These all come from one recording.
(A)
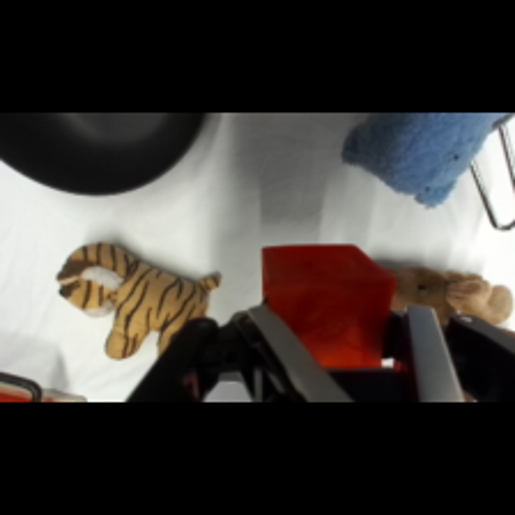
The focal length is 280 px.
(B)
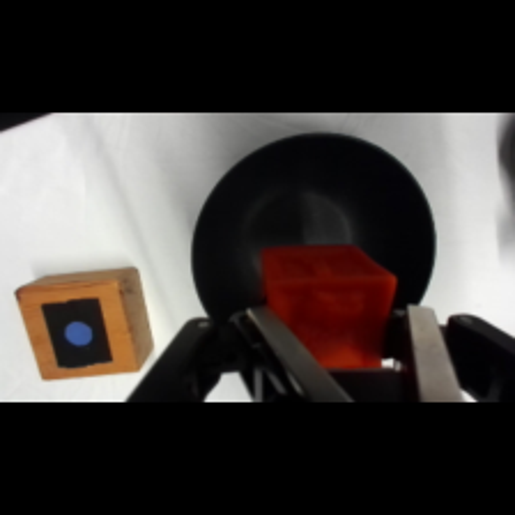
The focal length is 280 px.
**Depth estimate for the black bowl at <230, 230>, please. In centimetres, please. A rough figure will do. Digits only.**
24

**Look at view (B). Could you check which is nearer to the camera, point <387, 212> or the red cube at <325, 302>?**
red cube at <325, 302>

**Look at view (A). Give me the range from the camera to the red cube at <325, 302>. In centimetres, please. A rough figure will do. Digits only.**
12

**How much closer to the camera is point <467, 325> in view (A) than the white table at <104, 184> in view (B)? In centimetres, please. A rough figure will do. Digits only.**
14

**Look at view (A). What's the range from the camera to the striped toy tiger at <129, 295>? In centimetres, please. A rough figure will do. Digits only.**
24

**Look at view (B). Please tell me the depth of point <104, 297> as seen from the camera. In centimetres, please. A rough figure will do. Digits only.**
23

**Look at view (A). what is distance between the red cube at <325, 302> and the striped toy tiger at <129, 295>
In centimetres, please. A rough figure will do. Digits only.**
18

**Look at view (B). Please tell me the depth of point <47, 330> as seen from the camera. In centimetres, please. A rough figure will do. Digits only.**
24

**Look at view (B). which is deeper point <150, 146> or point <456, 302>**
point <456, 302>

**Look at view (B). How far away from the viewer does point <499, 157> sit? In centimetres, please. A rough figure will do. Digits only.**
25

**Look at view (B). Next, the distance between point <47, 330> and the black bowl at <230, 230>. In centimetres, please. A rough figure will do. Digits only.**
18

